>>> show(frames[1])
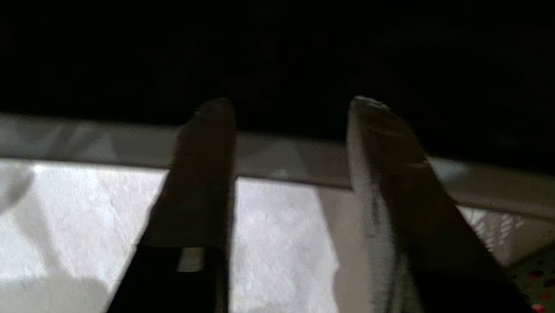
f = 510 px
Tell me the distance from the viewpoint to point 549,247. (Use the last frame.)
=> 61.3 centimetres
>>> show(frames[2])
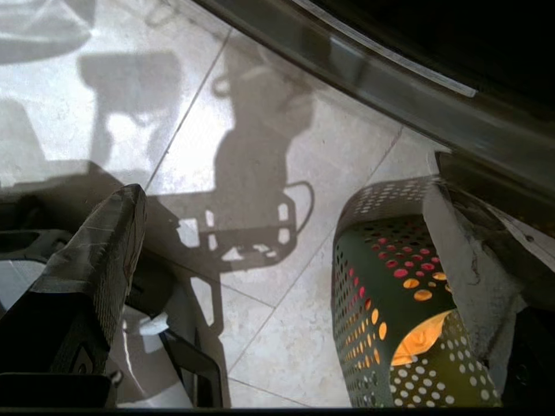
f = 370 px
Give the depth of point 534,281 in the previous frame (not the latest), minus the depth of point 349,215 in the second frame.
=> -10.0 centimetres
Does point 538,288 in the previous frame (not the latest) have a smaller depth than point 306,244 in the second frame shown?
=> Yes
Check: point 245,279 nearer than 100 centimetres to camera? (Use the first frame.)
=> Yes
